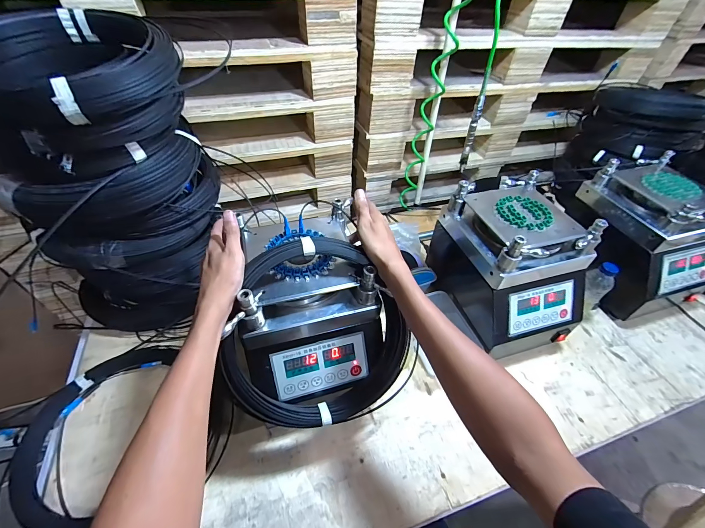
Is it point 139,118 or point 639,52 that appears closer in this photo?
point 139,118

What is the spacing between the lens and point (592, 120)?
1.014 metres

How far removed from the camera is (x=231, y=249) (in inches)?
16.50

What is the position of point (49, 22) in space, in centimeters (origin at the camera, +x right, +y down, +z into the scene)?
(-52.7, -42.0, 53.7)

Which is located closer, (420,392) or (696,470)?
(420,392)

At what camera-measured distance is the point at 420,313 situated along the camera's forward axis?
1.254 feet

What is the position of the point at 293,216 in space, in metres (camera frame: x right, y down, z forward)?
(-0.202, -0.161, 1.050)

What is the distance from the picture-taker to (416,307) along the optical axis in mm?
386

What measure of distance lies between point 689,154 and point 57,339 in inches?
85.50

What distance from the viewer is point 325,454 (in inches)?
21.49

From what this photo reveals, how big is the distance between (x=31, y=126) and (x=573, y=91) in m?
1.429

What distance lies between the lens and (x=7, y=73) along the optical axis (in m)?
0.474

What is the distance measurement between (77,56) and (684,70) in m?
2.128

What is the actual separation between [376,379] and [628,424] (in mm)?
534

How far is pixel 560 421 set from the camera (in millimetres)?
611

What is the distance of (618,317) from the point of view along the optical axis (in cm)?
75.9

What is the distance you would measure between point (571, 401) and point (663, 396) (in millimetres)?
212

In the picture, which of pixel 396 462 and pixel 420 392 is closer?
pixel 396 462

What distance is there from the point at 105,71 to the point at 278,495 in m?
0.696

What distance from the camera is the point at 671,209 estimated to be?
25.09 inches

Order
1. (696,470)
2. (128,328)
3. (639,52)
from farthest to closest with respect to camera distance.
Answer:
1. (696,470)
2. (639,52)
3. (128,328)

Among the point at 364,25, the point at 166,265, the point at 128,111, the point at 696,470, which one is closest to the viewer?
the point at 128,111

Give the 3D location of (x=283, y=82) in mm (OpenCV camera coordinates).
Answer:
(-239, -631, 1070)
